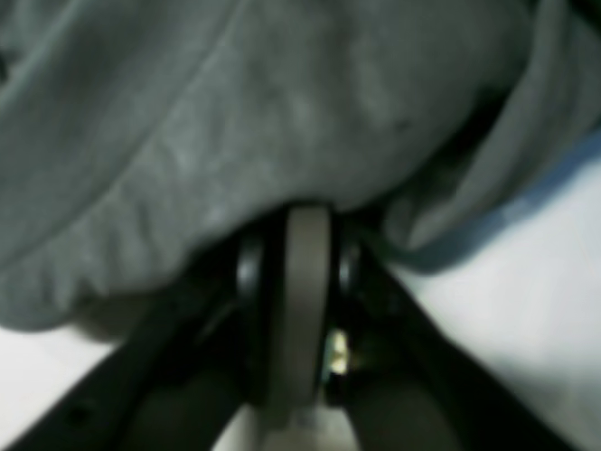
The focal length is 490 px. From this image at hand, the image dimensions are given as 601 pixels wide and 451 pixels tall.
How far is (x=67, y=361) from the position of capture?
12.9cm

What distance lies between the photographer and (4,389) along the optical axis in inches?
5.03

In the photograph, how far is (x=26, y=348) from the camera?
0.427 ft

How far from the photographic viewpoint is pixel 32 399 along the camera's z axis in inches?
5.01
